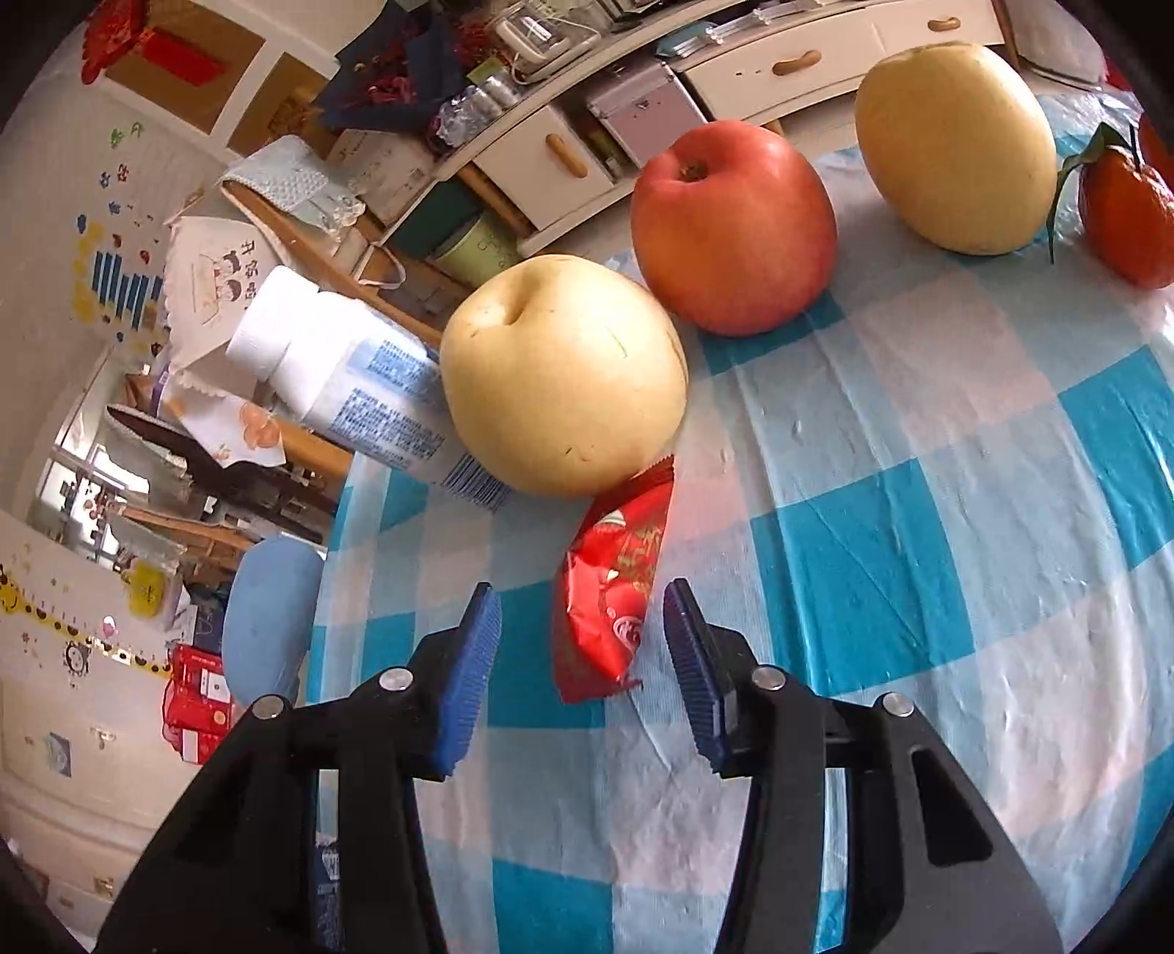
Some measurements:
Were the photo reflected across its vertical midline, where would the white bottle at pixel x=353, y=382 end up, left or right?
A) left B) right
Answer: B
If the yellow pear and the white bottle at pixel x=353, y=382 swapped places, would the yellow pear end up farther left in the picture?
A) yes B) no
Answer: A
